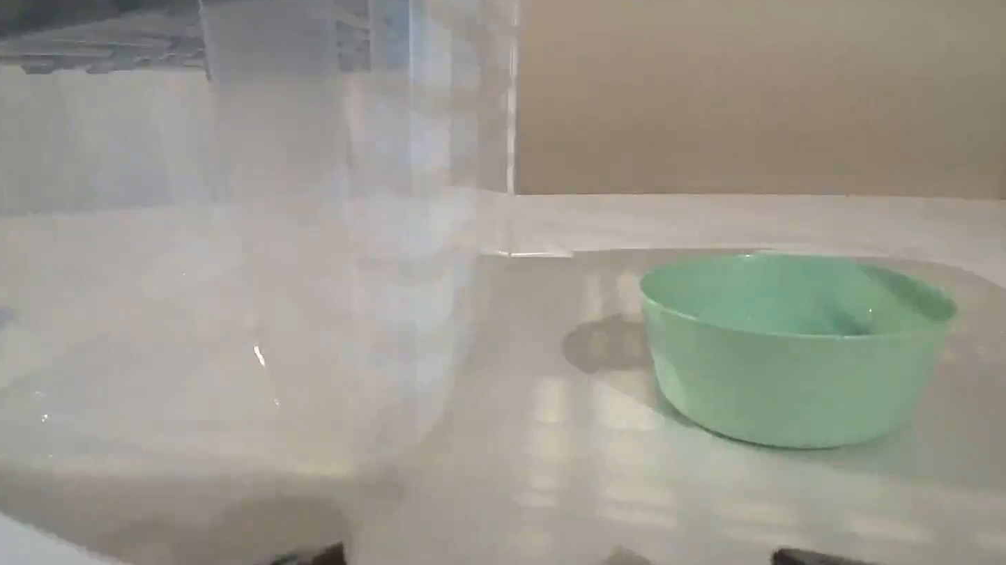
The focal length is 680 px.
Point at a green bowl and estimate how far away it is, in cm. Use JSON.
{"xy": [772, 349], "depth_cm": 20.9}
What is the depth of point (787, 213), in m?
0.746
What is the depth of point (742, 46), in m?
1.066
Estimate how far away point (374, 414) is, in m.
0.215
